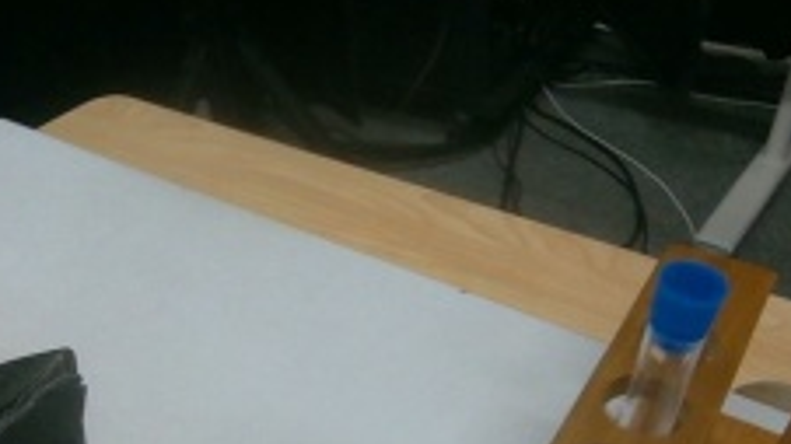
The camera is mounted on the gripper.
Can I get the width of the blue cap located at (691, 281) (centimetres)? about 1.3 centimetres
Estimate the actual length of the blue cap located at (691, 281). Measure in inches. about 0.8 inches
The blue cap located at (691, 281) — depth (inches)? about 7.2 inches
